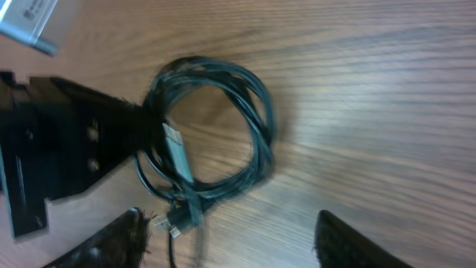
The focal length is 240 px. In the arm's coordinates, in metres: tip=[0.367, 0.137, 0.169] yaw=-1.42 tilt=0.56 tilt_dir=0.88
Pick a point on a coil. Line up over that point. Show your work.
Coil: at (216, 134)
Where the gripper would land: (300, 162)
Gap right in the picture: about -0.101 m
Gap up in the picture: about 0.028 m
Picture right, in the arm's axes = (cos(yaw), sin(yaw)) = (cos(-1.42), sin(-1.42)) = (0.150, -0.989)
Picture up, in the arm's axes = (-sin(yaw), cos(yaw)) = (0.989, 0.150)
Move = gap right * picture right + gap up * picture up = -0.101 * (0.150, -0.989) + 0.028 * (0.989, 0.150) = (0.013, 0.104) m
New position = tip + move = (0.367, 0.137) + (0.013, 0.104) = (0.380, 0.241) m
Distance to move = sqrt(0.013^2 + 0.104^2) = 0.105 m
Already lined up (within 0.02 m)? 0.105 >= 0.02, so no
